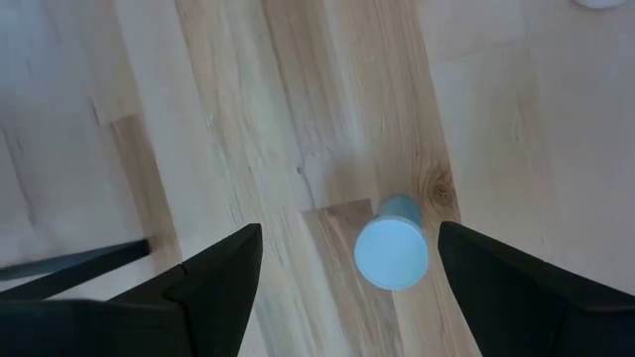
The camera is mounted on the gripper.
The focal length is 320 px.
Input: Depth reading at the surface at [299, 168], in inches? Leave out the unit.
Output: 7.3
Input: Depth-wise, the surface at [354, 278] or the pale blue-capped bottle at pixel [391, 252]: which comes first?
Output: pale blue-capped bottle at pixel [391, 252]
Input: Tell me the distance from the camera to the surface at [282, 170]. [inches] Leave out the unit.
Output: 7.4
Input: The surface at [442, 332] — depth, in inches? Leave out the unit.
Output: 6.9
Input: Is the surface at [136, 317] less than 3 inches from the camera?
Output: yes
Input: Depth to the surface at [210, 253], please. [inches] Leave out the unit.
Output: 3.2
